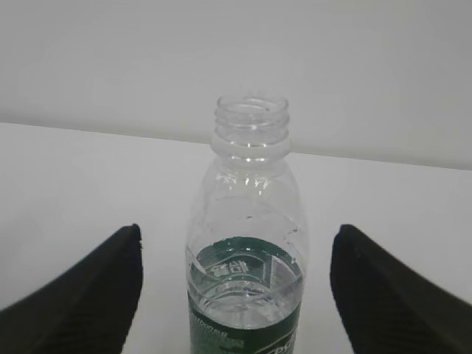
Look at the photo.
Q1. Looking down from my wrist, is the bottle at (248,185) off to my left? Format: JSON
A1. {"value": false}

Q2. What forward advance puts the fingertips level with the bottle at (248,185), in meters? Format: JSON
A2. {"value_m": 0.249}

